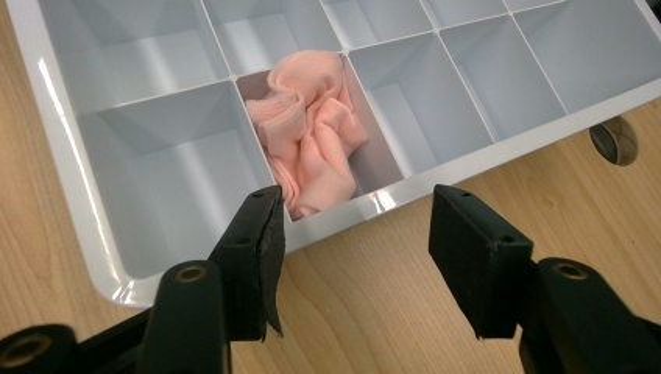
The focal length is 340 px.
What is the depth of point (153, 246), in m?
0.147
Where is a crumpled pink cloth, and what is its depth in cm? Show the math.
Location: (311, 133)
Endpoints: (264, 148), (356, 114)
Apparent span = √((356 − 264)² + (148 − 114)²) = 98 px
Physical span ≈ 5.2 cm
Distance = focal length × physical span / apparent span = 340 × 5.2 / 98 = 18.0 cm
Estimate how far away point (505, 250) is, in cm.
6.6
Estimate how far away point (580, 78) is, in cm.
23.6
